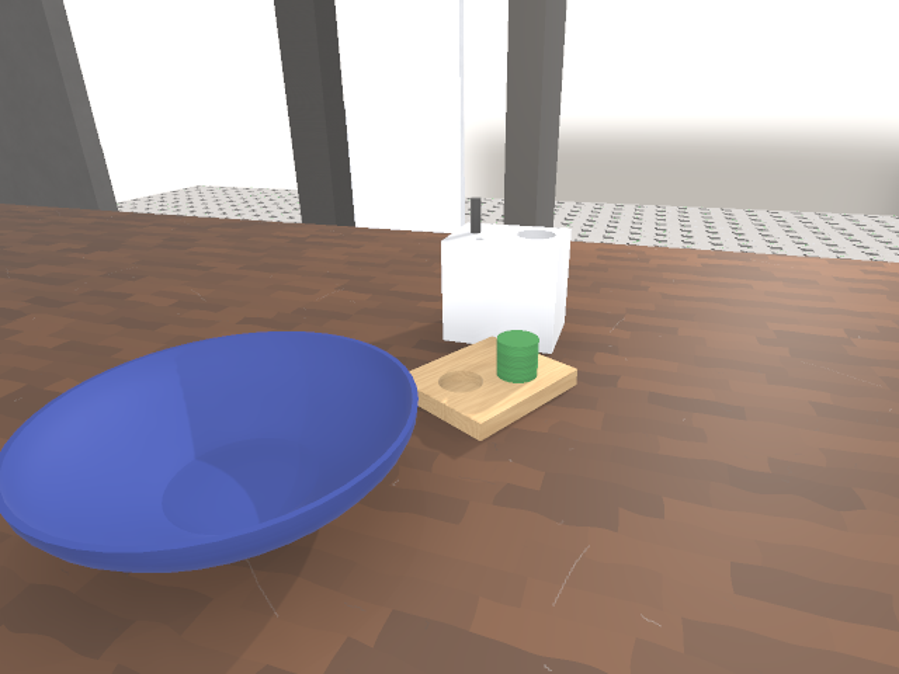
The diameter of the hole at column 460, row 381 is 1 in.
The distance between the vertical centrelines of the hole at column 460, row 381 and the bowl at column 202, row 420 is 5 in.
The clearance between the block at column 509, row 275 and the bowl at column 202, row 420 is 4 in.
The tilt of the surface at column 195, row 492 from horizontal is 0 degrees.
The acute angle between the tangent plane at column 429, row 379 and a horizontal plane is 0 degrees.
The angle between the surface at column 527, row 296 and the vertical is 0 degrees.
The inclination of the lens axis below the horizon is 24 degrees.
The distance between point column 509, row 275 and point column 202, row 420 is 7 in.
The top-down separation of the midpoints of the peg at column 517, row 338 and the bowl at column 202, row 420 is 6 in.
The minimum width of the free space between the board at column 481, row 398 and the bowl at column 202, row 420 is 1 in.
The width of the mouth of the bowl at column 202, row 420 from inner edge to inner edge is 6 in.
